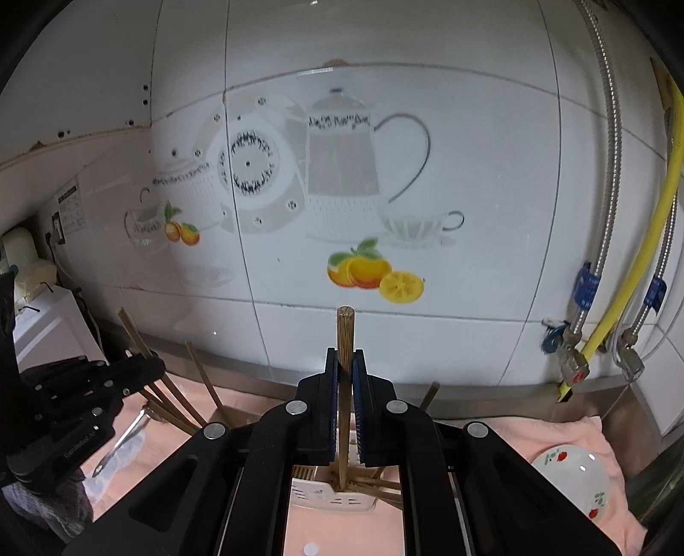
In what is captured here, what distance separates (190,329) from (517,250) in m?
0.461

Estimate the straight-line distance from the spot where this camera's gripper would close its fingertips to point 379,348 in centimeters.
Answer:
18.9

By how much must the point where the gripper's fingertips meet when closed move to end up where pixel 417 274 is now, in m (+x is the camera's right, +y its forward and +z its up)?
(0.075, 0.125, 0.052)

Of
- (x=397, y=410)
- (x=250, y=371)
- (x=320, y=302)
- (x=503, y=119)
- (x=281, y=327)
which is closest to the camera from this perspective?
(x=397, y=410)

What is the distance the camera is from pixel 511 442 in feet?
0.977

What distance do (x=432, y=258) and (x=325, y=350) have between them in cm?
17.6

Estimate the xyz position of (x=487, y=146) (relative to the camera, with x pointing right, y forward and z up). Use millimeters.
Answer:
(128, 178, 126)

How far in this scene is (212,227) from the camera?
0.274m

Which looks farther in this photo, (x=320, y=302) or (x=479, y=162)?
(x=320, y=302)

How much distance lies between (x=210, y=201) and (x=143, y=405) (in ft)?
1.414

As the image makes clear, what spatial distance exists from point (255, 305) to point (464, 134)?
0.297 metres

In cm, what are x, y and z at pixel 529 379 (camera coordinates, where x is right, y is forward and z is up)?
(26.6, 28.9, -12.6)

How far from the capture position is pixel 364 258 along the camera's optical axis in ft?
0.844

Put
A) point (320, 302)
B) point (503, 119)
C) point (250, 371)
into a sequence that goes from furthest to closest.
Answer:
1. point (250, 371)
2. point (320, 302)
3. point (503, 119)

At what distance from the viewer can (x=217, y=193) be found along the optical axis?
0.827 ft

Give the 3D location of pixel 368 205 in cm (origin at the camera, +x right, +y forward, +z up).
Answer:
(2.5, 23.0, 7.8)

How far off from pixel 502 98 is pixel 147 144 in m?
0.401

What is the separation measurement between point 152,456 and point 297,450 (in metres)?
0.454

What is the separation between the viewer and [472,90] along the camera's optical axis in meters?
0.156

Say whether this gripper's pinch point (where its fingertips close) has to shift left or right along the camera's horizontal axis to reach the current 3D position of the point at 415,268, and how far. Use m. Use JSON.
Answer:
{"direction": "right", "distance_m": 0.072}

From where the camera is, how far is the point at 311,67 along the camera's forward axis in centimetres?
17.3

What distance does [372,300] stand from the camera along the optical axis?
0.279 meters

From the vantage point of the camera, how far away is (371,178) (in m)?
0.218

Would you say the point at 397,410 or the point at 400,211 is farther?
the point at 400,211

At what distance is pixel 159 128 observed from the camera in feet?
0.718

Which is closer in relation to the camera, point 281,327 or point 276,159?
point 276,159

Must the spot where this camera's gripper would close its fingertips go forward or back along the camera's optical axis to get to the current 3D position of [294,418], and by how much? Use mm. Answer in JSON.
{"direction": "back", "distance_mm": 56}
